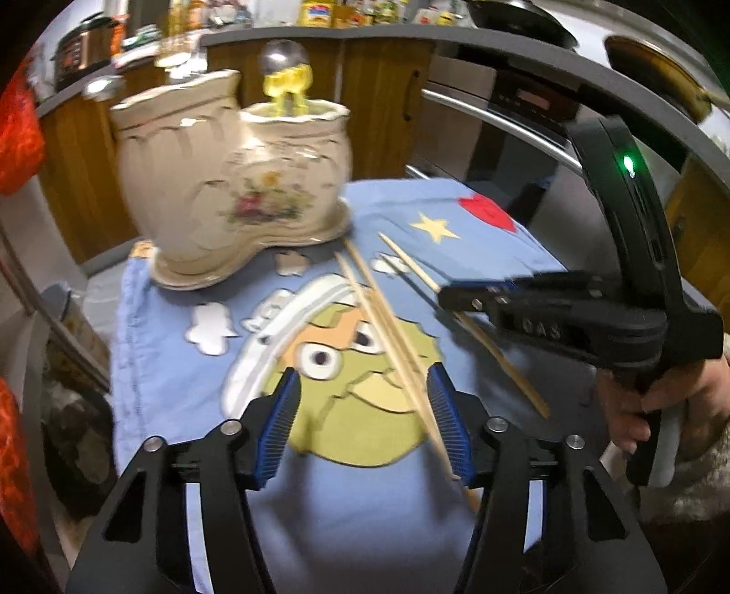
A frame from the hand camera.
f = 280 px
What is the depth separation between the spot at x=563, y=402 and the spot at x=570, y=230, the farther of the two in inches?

9.0 in farther.

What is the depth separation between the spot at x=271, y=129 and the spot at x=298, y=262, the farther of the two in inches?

3.3 in farther.

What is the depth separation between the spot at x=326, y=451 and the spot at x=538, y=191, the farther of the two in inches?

11.3 in farther.

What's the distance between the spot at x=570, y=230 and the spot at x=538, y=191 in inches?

roughly 3.8 in

